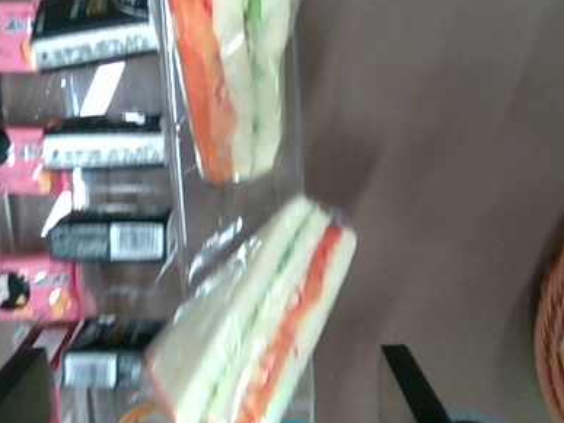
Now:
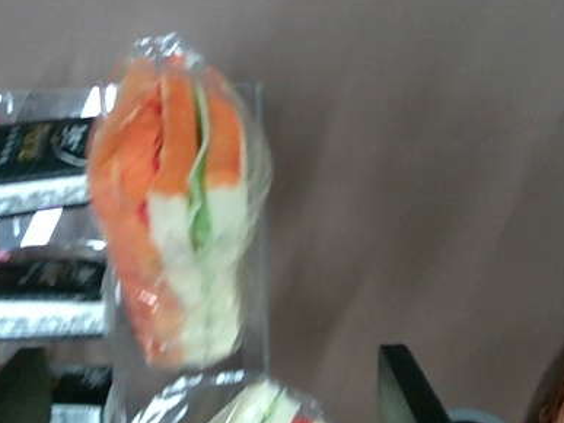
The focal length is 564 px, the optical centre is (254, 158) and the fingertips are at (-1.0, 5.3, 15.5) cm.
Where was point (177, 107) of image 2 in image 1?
out of view
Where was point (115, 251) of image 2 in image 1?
[181, 48]
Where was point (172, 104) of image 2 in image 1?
out of view
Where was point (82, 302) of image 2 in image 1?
[145, 134]
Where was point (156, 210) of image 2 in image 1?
out of view
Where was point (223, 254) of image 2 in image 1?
[271, 37]
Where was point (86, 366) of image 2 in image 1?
[147, 204]
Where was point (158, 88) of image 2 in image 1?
out of view
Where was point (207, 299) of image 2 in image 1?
[255, 98]
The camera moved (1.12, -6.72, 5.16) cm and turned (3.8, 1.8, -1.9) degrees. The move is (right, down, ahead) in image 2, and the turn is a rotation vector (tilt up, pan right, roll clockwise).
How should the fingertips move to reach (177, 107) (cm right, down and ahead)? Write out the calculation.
Match in image 1: out of view, so can't triangulate
Depth by eye ≈ 20.2 cm
Right of the camera = (x - centre x) * depth / focal length = (177 - 254) * 20.2 / 564 = -2.8 cm
Down from the camera = (y - centre y) * depth / focal length = (107 - 158) * 20.2 / 564 = -1.8 cm
From the fingertips = (right, down, depth) - fingertips = (-2.8, -1.8, 20.2) - (-1.0, 5.3, 15.5) = (-1.8, -7.1, 4.7) cm
Would the fingertips close on that exact spot? no
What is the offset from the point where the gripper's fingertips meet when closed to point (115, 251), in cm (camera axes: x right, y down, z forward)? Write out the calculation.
Match in image 1: (181, 48)
Lens distortion: small
Corrected for the turn = (181, 48) rotated by (-3.8, -1.8, 1.9) degrees = (167, 83)
Parallax in y = 83 - 251 = -168 px
Pixels from centre = 83 - 158 = -75 px
Depth = (focal length * move down - pixels from centre * move ahead) / parallax = (564 * (-6.72) - (-75) * 5.16) / (-168) = (-3790.08 - (-387)) / (-168) = -3403.08 / (-168) = 20.3 cm
Right of the camera = (x - centre x) * depth / focal length = (115 - 254) * 20.3 / 564 = -5.0 cm
Down from the camera = (y - centre y) * depth / focal length = (251 - 158) * 20.3 / 564 = 3.3 cm
From the fingertips = (right, down, depth) - fingertips = (-5.0, 3.3, 20.3) - (-1.0, 5.3, 15.5) = (-4.0, -2.0, 4.8) cm
Would the fingertips close on that exact spot? no
